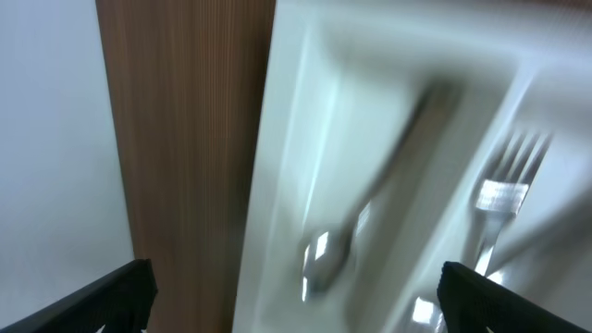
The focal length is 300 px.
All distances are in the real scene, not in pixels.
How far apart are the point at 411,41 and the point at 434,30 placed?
1.0 centimetres

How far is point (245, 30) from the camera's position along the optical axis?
21.8 cm

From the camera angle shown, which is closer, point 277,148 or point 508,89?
point 508,89

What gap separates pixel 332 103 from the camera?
21.0 centimetres

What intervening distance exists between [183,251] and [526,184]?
1.085ft

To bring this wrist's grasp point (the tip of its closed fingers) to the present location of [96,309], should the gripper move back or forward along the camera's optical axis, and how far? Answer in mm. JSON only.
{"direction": "back", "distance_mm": 26}

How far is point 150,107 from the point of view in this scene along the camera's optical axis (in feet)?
0.937

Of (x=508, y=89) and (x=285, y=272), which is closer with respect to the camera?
(x=508, y=89)

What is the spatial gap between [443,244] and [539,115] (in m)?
0.105

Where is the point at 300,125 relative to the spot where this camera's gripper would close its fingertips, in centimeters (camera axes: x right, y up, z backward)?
(0.4, 6.0, -9.1)

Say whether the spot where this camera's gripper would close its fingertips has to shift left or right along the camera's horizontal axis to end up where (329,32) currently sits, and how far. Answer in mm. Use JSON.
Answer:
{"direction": "right", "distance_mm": 19}

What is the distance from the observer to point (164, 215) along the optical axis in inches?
13.37

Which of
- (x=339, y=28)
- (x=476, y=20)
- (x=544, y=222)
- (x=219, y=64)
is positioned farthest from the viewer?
(x=219, y=64)

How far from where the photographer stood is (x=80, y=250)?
0.320 m

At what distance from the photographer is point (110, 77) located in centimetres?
29.2

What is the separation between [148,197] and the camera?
33.9 centimetres

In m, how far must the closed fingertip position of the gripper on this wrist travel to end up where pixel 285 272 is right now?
0.193

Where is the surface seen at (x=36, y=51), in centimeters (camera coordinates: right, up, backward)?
(-19.7, 8.8, -22.8)

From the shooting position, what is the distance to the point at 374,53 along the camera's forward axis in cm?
15.8

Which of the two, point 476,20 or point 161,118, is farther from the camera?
point 161,118

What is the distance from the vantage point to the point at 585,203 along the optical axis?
0.564ft

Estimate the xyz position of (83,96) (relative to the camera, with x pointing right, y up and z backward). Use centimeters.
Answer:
(-19.0, 6.2, -27.0)

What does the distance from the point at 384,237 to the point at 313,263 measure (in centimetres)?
7.5

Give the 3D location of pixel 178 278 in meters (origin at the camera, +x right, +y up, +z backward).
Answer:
(-0.145, -0.143, -0.376)

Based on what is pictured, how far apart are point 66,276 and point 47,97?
191 millimetres

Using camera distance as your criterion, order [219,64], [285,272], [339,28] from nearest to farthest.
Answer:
[339,28]
[219,64]
[285,272]

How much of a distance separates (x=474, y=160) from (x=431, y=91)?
0.052m
